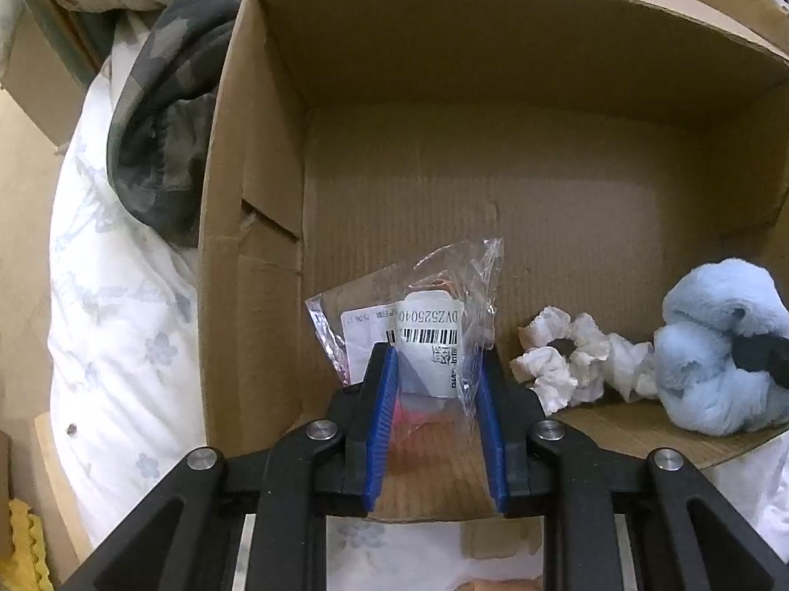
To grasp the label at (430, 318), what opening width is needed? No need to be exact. I'd say 2 centimeters.
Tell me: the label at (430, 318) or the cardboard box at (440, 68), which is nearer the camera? The label is the nearer one.
